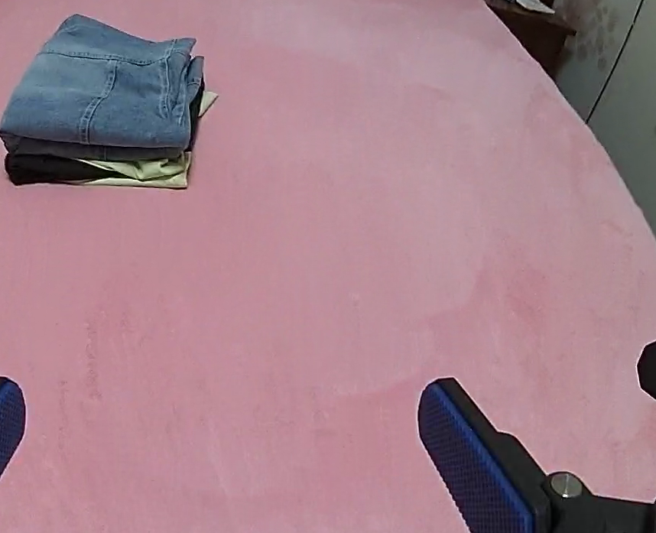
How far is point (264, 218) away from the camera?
58.9cm

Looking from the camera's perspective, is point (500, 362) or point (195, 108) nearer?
point (500, 362)

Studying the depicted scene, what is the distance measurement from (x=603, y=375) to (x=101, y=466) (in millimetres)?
605

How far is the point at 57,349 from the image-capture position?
0.42 metres

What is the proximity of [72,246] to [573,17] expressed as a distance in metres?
2.26

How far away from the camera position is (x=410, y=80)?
909mm

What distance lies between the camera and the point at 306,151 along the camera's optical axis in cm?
69.1

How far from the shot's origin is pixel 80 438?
1.209 ft

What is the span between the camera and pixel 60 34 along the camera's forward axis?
0.63m

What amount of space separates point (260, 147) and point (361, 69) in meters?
0.36

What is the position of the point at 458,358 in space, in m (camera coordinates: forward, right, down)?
(0.520, 0.152, 0.103)

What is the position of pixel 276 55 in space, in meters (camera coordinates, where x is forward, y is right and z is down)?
(0.874, -0.089, -0.421)

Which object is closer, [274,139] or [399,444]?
[399,444]

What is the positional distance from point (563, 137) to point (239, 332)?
837mm

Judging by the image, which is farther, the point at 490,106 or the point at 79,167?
the point at 490,106

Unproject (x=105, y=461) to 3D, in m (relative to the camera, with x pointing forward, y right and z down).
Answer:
(0.363, -0.190, 0.180)

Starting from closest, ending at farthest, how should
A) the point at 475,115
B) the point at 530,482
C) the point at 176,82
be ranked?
the point at 530,482 → the point at 176,82 → the point at 475,115

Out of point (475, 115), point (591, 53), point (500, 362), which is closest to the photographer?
point (500, 362)

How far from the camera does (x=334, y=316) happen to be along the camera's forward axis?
1.706 feet

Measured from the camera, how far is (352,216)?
624mm

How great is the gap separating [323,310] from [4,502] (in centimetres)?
38.4

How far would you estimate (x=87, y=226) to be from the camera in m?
0.52

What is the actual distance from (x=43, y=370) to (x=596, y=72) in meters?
2.15
